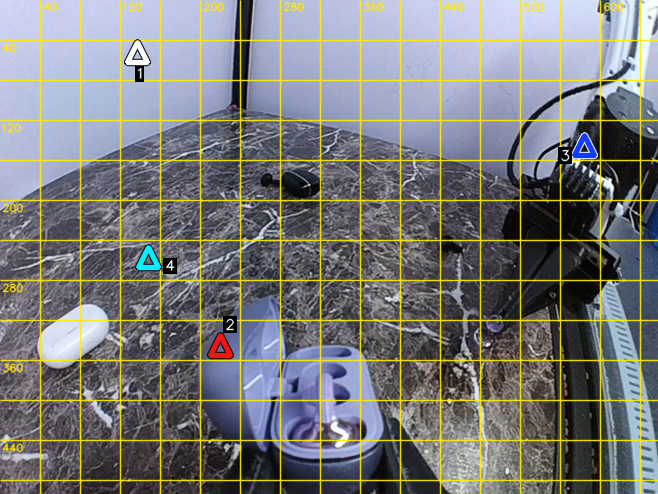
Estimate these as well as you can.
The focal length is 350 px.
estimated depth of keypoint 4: 33.2 cm
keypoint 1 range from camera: 53.3 cm
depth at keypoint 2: 7.7 cm
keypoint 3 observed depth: 22.7 cm
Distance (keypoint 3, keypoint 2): 30.3 cm
